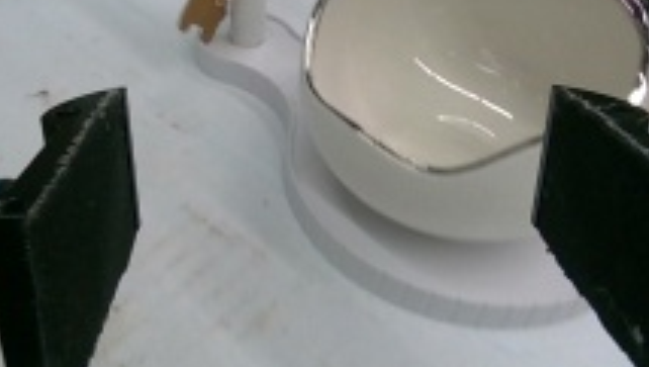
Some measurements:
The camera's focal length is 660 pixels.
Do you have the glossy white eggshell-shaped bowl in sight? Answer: Yes
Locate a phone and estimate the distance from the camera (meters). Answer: There isn't a phone in this view.
